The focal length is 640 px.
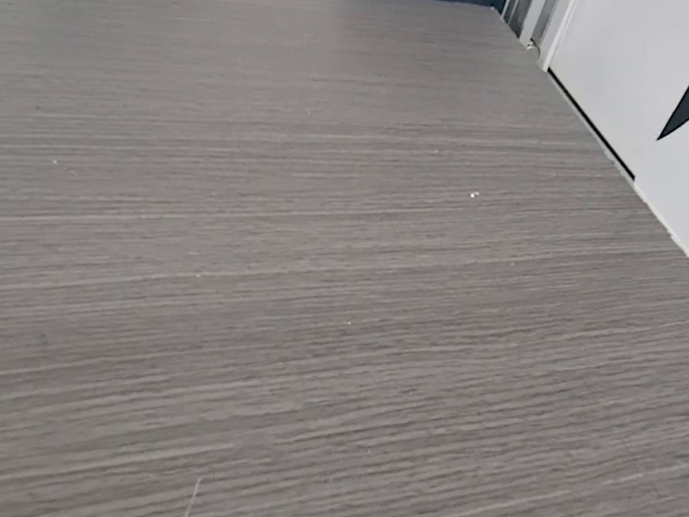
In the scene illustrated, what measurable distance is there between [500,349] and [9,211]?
0.582 ft

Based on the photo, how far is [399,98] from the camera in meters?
0.342

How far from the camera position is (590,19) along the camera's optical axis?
18.03 inches

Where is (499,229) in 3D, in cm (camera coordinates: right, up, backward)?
(6.9, 1.0, -28.4)

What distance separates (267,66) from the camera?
13.27 inches

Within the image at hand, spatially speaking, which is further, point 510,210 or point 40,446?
point 510,210

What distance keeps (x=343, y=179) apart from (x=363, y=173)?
0.036ft

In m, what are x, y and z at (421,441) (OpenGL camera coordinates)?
(0.024, -0.054, -0.195)

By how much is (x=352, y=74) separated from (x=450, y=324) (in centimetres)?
16.2

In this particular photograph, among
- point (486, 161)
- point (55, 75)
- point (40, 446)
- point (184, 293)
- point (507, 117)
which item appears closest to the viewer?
point (40, 446)

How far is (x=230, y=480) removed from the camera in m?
0.172

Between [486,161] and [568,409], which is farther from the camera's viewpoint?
[486,161]

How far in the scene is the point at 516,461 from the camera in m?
0.197

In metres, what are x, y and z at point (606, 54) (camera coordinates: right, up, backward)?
(0.177, 0.125, -0.444)

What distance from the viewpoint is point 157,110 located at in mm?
291

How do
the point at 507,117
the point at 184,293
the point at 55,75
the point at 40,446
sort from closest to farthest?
the point at 40,446, the point at 184,293, the point at 55,75, the point at 507,117

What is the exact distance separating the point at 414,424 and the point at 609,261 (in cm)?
13.7

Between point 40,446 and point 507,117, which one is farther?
point 507,117

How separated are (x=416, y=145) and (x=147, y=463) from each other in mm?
197

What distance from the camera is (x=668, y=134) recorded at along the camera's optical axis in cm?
39.3

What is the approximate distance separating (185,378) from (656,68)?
0.350 m

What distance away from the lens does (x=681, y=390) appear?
238 millimetres

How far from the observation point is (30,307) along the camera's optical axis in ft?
0.660
